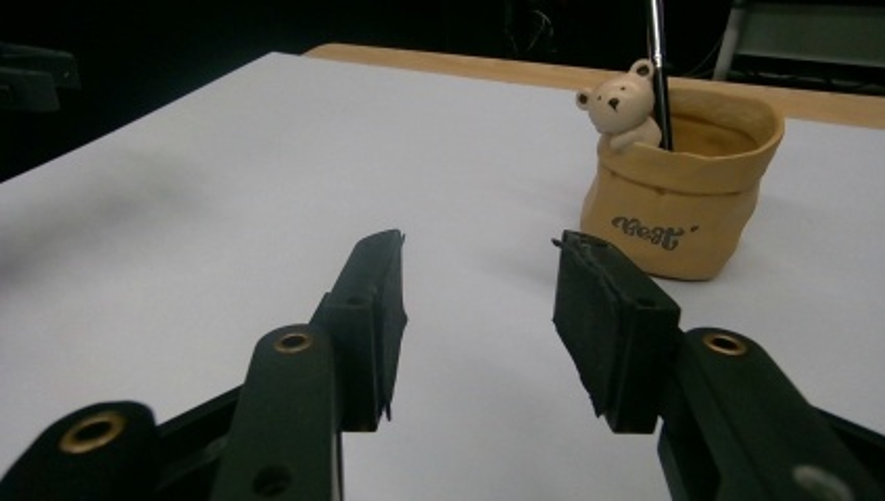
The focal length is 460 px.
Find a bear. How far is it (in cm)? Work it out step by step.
Position in the image: (616, 103)
Edge pixels: (613, 77), (623, 150)
Apparent size = √((623 - 613)² + (150 - 77)²) = 74 px
Actual size ≈ 3.2 cm
Distance from the camera = focal length · actual size / apparent size = 460 · 3.2 / 74 = 19.9 cm
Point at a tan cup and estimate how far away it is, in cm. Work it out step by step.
Position in the image: (671, 199)
Edge pixels: (600, 146), (753, 206)
Apparent size = √((753 - 600)² + (206 - 146)²) = 164 px
Actual size ≈ 7.5 cm
Distance from the camera = focal length · actual size / apparent size = 460 · 7.5 / 164 = 21.0 cm
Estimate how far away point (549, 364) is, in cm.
21.7
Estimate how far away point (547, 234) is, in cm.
28.4
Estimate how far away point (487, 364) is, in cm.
22.3
